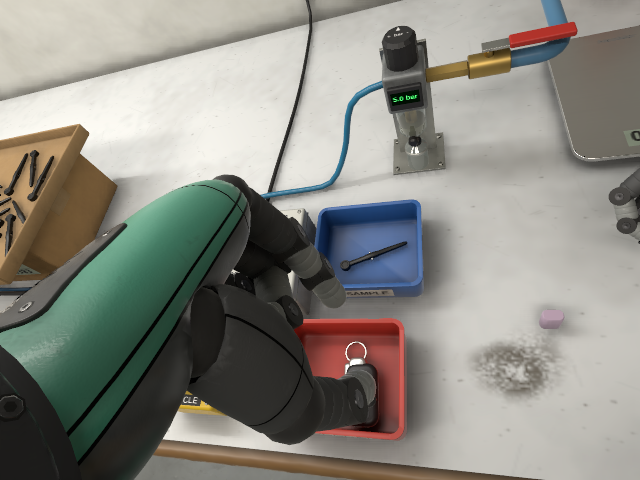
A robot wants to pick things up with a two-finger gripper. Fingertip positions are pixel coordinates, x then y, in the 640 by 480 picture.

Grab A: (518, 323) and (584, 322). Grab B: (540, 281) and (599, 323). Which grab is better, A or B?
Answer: A

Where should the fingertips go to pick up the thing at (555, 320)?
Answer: [[547, 306], [554, 338]]

